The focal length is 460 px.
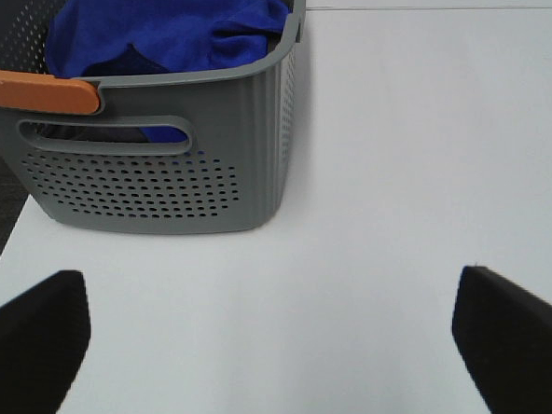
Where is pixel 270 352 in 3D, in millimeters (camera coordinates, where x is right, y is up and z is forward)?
(-4, -112, 365)

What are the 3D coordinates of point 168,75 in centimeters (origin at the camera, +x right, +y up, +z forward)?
(-6.5, 7.9, 27.3)

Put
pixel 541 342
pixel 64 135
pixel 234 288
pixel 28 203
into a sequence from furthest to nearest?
pixel 28 203, pixel 234 288, pixel 64 135, pixel 541 342

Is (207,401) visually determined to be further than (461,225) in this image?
No

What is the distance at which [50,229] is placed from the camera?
436mm

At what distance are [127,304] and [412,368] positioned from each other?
0.23m

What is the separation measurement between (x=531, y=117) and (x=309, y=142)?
256 mm

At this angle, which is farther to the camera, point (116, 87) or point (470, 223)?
point (470, 223)

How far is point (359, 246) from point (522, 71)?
345 mm

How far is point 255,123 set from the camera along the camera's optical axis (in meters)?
0.32

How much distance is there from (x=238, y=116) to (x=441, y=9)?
503 millimetres

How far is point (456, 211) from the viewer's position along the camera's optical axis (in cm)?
44.4

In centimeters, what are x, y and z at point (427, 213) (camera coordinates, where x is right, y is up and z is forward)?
(14.4, -0.6, 44.3)

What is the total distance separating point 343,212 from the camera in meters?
0.45

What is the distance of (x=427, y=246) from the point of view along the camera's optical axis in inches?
16.56

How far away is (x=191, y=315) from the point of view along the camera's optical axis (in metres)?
0.38

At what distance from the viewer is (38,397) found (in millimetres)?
98

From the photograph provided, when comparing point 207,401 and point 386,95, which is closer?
point 207,401

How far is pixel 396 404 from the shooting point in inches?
13.44

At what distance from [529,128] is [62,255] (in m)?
0.50

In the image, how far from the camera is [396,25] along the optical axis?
64.2 cm

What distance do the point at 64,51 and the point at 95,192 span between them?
191mm

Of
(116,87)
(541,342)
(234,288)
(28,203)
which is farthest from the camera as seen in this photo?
(28,203)
